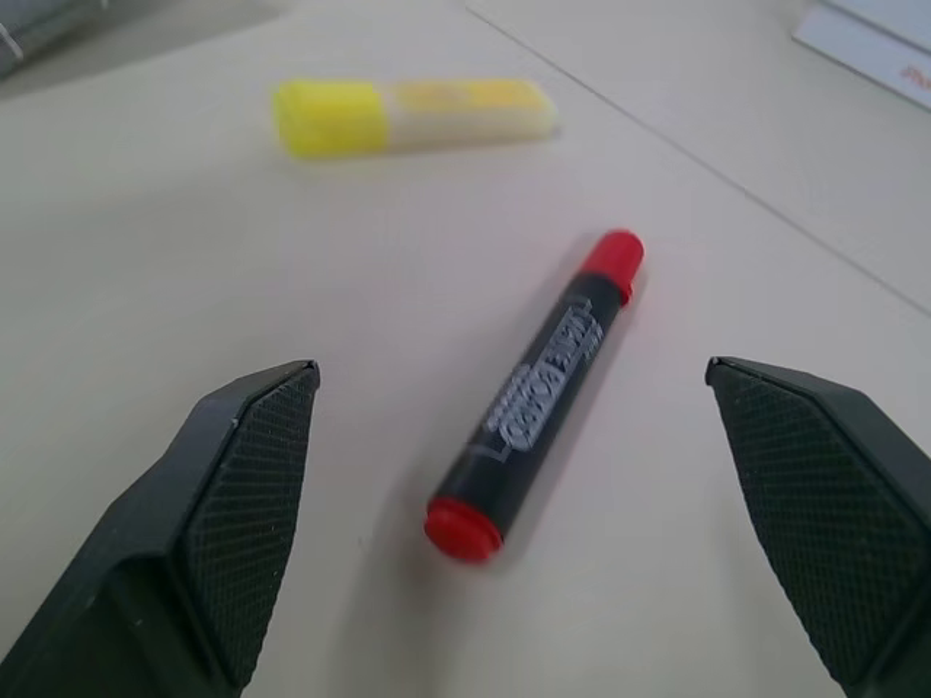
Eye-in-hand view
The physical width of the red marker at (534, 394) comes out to 1.8 centimetres.
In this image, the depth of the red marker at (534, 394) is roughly 14.3 centimetres.
